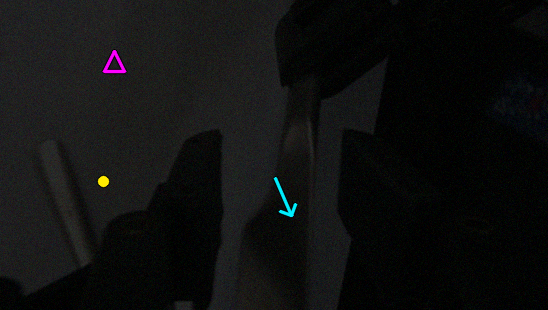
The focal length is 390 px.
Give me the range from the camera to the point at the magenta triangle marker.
Depth: 18.6 centimeters.
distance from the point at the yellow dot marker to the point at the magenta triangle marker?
The distance is about 6.0 centimeters.
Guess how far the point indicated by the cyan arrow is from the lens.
The camera is 11.3 centimeters from the point indicated by the cyan arrow.
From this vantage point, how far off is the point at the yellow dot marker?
17.8 centimeters, roughly.
